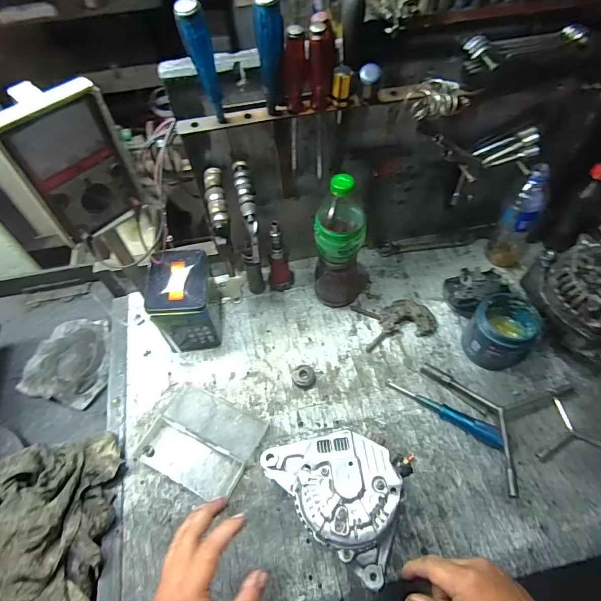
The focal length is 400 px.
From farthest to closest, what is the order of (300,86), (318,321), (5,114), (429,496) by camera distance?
(318,321), (429,496), (300,86), (5,114)

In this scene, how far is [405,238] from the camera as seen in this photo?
83.5 centimetres

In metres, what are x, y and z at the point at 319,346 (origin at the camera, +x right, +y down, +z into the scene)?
(0.034, 0.083, 0.721)

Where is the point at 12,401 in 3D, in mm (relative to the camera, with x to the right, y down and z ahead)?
(-512, 180, 713)

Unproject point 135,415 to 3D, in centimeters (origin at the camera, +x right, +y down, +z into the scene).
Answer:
(-27.3, 19.1, 66.2)

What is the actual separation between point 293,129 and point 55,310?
2.075 feet

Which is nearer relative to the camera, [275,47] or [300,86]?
[275,47]

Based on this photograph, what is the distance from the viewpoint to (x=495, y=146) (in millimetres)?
632

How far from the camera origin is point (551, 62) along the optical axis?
560 mm

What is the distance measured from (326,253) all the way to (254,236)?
0.413ft

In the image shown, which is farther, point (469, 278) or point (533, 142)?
point (469, 278)

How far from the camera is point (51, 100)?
1.407ft

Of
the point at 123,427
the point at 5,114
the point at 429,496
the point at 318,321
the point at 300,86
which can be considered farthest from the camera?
the point at 318,321

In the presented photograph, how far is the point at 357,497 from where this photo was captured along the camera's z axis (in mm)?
435

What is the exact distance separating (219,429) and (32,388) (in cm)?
36.7

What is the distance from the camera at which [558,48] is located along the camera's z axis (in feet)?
1.784

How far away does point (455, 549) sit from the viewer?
1.778ft

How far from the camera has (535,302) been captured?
2.209ft

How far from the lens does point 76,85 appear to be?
440mm

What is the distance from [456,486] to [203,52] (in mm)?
649

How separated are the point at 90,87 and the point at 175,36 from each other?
7.291 ft

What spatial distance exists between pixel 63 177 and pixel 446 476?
0.656 m

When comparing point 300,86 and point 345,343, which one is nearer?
point 300,86
